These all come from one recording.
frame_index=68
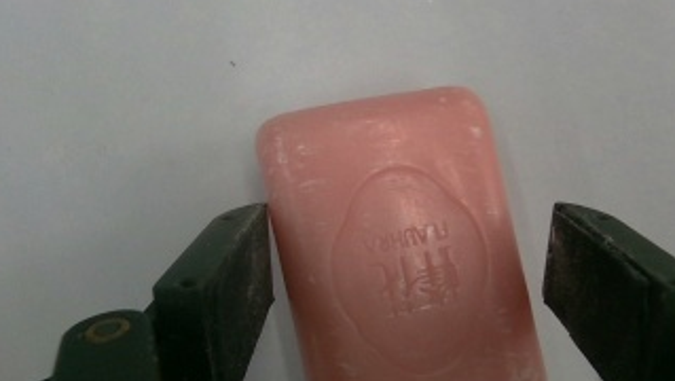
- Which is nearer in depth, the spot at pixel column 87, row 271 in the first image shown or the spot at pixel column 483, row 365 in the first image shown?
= spot at pixel column 483, row 365 in the first image shown
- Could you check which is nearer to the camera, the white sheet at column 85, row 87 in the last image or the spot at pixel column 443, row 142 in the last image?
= spot at pixel column 443, row 142 in the last image
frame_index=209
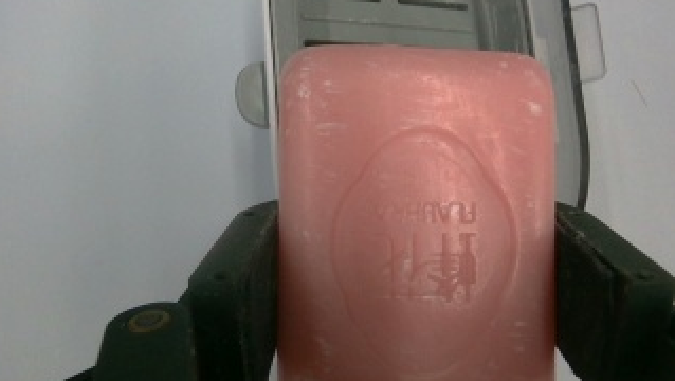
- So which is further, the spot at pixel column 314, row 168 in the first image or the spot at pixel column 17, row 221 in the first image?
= spot at pixel column 17, row 221 in the first image
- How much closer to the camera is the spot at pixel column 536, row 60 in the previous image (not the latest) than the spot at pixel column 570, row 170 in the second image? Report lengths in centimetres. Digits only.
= 4.8
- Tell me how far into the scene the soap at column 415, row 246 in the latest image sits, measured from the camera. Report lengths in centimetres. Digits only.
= 8.1
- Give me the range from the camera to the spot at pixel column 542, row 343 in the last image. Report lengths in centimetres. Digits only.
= 8.2
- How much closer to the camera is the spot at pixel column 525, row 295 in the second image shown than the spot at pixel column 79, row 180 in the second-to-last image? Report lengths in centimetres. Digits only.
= 3.7
